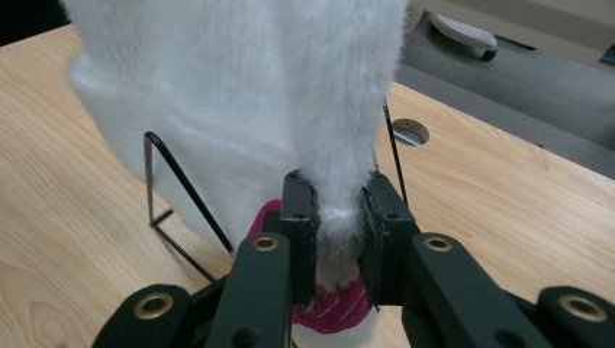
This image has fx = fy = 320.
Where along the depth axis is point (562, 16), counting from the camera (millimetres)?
about 1023 millimetres
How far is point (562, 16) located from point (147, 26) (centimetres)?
about 134.1 centimetres
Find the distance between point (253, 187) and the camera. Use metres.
about 0.147 metres
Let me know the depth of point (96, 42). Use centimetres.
about 14.9 centimetres
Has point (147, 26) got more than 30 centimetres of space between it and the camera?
no
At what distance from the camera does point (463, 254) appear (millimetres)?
about 67 millimetres
